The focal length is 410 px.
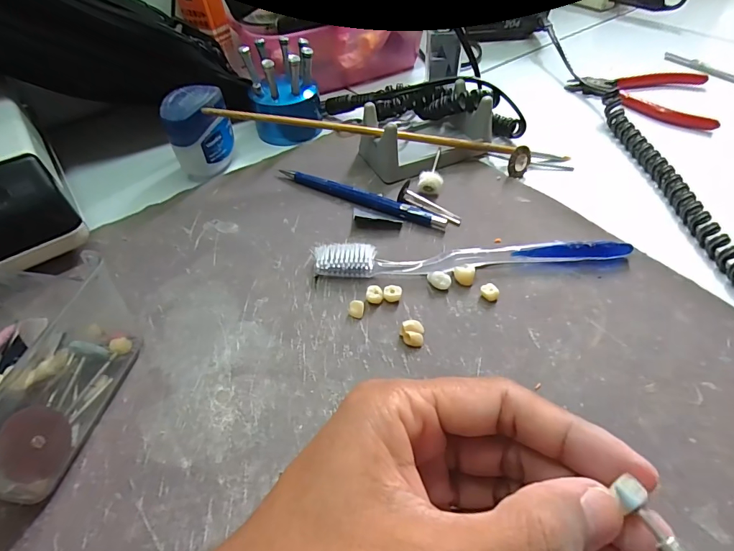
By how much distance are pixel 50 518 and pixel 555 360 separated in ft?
0.771

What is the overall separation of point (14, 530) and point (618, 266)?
1.061 ft

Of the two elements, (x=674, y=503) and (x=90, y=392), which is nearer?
(x=674, y=503)

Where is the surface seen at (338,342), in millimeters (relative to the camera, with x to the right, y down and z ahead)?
(-15, 36, 220)

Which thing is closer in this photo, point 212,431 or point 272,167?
point 212,431

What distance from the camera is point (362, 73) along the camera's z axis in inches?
16.78

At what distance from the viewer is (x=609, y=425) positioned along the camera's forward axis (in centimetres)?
18.6

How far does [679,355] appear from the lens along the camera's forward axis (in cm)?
20.9

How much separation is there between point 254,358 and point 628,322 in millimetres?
201

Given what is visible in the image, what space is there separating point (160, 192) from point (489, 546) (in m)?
0.317

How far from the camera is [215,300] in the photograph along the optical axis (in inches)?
9.53

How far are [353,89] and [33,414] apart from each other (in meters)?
0.385

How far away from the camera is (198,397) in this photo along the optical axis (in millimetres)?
201

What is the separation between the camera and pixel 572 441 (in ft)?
0.397

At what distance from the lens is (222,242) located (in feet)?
0.898

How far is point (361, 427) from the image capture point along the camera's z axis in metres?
0.125

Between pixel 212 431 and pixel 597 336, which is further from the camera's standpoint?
pixel 597 336

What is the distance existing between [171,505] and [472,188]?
260 mm

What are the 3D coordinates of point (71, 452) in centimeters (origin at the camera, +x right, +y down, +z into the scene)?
(-12.9, 7.7, 17.9)

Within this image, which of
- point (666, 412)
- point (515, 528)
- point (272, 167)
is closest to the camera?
point (515, 528)

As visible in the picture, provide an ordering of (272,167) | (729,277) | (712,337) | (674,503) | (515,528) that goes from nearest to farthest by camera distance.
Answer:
(515,528)
(674,503)
(712,337)
(729,277)
(272,167)

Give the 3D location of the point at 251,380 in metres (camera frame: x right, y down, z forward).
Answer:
(-0.058, 0.052, 0.206)

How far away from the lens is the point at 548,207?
0.283 meters
